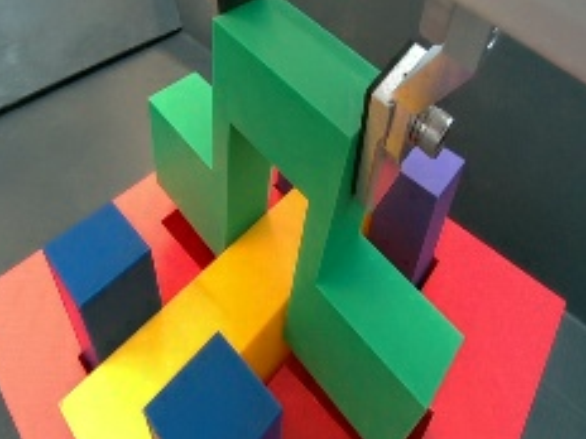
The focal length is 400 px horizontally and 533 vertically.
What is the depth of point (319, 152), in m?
0.12
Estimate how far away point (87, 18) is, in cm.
43.4
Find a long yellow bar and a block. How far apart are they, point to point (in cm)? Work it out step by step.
Long yellow bar: pixel (243, 293), depth ≈ 17.5 cm
Block: pixel (215, 427), depth ≈ 11.4 cm
Difference across the image ≈ 1.8 cm
Depth difference = 17.5 - 11.4 = 6.1 cm
Distance = √(difference across the image² + depth difference²) = √(1.8² + 6.1²) = 6.4 cm
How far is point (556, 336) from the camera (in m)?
0.27
